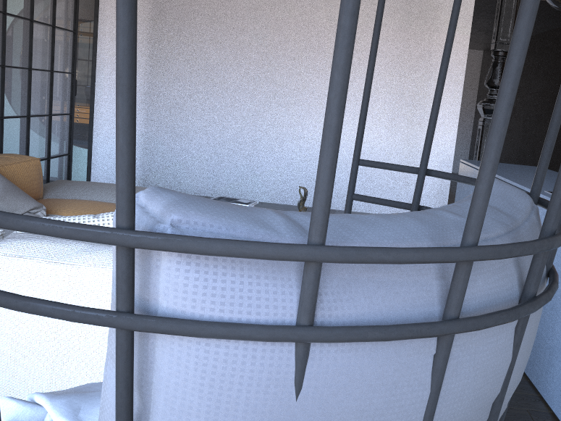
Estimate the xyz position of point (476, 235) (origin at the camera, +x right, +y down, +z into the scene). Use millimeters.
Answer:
(140, 18, 453)

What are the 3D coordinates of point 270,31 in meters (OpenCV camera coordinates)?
(-0.11, -1.90, 6.79)

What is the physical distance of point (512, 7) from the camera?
15.6 feet

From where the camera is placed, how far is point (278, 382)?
1.44 feet

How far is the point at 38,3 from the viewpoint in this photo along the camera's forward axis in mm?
5148

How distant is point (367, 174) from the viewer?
6.98 m

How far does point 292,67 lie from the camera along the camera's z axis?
22.4 ft

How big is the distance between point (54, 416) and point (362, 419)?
453 mm

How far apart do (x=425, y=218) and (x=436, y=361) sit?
138 mm

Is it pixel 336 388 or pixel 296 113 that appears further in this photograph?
pixel 296 113

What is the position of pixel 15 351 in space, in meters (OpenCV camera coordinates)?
(-0.78, 0.41, 1.92)

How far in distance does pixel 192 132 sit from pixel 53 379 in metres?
5.30

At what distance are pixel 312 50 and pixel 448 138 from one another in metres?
1.74

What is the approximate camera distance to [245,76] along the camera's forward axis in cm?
689

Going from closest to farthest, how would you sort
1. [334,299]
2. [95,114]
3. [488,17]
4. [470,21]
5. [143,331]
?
[143,331]
[334,299]
[470,21]
[95,114]
[488,17]

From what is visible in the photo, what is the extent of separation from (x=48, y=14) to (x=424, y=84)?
374 centimetres

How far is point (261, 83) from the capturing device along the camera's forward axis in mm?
6891

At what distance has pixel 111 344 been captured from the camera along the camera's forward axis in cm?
49

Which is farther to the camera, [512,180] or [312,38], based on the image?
[312,38]

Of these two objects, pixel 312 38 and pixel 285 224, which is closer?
pixel 285 224

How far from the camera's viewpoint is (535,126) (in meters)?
8.83

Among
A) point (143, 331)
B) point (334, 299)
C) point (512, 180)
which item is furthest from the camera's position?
point (512, 180)

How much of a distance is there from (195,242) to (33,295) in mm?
1672
